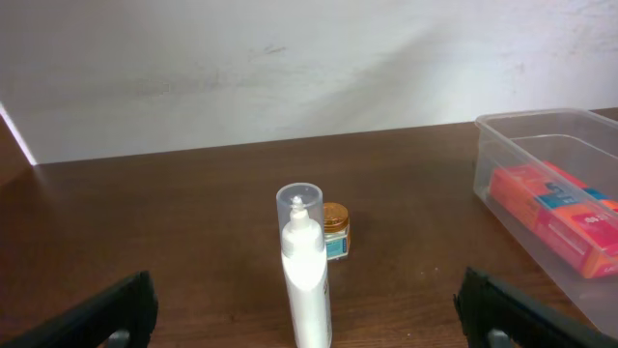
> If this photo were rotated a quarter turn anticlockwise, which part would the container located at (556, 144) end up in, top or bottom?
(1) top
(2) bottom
1
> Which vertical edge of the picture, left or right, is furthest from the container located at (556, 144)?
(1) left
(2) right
1
